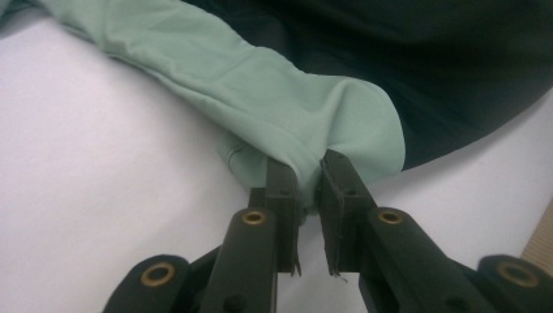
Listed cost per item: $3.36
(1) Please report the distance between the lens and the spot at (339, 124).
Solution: 0.120 m
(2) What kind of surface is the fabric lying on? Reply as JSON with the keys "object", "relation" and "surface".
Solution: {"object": "fabric", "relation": "on", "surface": "white surface"}
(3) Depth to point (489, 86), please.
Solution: 0.172 m
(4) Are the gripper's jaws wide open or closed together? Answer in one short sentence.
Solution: The gripper's jaws are closed together.
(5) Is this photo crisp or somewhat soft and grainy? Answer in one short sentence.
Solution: The photo is somewhat soft and grainy.
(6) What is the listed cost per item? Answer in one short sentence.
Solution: The listed cost per item is $3.36.
